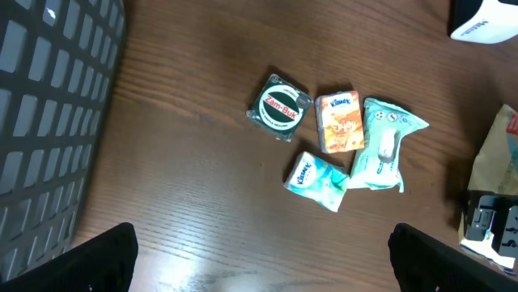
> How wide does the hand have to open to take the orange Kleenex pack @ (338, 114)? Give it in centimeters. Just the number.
5
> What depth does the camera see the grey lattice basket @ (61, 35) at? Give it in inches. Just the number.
7
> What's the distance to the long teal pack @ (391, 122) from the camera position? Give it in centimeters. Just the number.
34
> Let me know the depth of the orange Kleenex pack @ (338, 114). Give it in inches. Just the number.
13
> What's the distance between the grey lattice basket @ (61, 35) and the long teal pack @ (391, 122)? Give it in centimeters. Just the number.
34
